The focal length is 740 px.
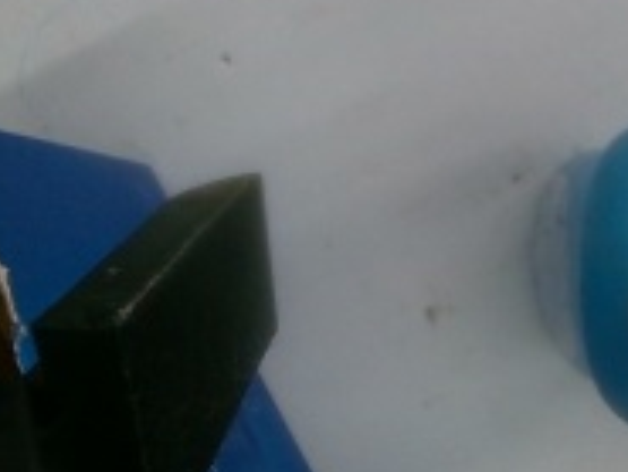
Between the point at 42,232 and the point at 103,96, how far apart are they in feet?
0.492

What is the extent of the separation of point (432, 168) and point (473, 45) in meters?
0.062

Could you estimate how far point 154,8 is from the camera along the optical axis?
14.62 inches

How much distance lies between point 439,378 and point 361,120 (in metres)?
0.128

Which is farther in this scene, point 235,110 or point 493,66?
point 235,110

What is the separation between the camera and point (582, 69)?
33.0 centimetres

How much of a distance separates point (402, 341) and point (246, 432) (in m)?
0.083

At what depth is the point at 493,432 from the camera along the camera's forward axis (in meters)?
0.343

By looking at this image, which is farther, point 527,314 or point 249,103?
point 249,103

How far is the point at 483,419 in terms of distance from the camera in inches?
13.55

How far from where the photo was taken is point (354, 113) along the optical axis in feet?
1.157

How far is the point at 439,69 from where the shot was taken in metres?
0.344

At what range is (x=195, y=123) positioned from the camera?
0.369m

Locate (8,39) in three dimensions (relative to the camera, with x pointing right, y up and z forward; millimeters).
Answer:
(-144, 96, 386)

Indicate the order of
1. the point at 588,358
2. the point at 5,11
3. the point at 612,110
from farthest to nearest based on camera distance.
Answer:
the point at 5,11, the point at 612,110, the point at 588,358

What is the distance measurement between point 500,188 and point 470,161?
0.019 m

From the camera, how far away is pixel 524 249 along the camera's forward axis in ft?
1.108

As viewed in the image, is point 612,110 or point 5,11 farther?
point 5,11

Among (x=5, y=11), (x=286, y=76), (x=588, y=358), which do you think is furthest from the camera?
(x=5, y=11)

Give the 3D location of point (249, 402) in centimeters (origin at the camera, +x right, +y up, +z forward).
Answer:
(-2.6, -7.1, 33.3)

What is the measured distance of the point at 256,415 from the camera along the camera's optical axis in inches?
13.13

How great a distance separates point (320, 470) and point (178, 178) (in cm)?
15.4

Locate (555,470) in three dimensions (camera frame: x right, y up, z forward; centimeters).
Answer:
(11.3, -11.1, 33.8)
